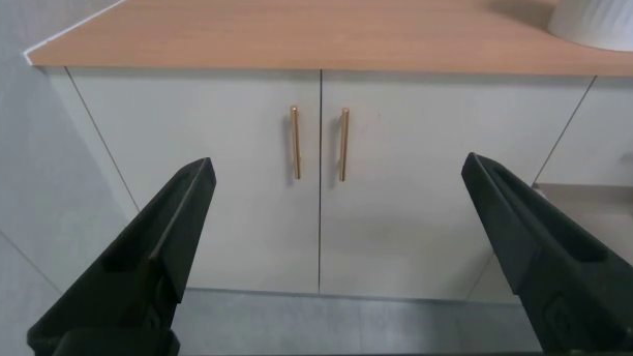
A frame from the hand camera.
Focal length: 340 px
(1) Let me know whether the spot at <146, 40> is farther from the camera than 100 cm. Write 1 for yes and 0 for no.
Solution: 0
(2) Find the real distance, not the image one, between the spot at <435, 263> and the spot at <386, 153>. I need it in cm.
Solution: About 39.3 cm.
(3) Is it the case that the spot at <324, 37> is closer to the camera than the spot at <96, 221>? Write 1 for yes and 0 for no.
Solution: 1
(4) Determine the distance from the spot at <146, 40> to the spot at <602, 102>. I need it in cm.
Solution: About 75.3 cm.
